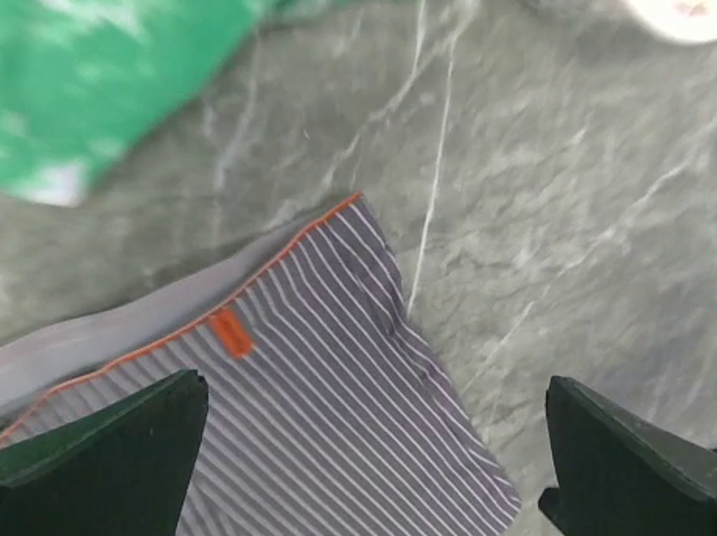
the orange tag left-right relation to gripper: left
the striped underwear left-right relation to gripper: left
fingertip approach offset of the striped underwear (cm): 5.2
